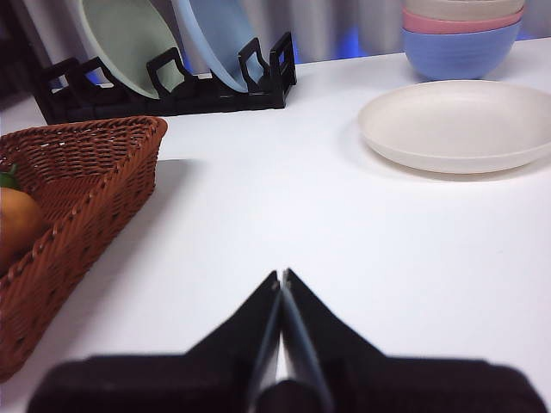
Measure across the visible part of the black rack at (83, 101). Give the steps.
Actual size ~ 42.5 cm
Opposite edges: (37, 99), (294, 69)
Size in pixels = sqrt((294 - 37)**2 + (99 - 69)**2) = 259 px
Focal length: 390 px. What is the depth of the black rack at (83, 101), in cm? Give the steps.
Distance from the camera = focal length * actual size / size in pixels = 390 * 42.5 / 259 = 64.0 cm
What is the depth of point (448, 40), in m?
0.482
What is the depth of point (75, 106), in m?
0.650
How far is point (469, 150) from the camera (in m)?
0.386
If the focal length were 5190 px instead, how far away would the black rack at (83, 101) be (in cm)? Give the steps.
Distance from the camera = focal length * actual size / size in pixels = 5190 * 42.5 / 259 = 851.6 cm
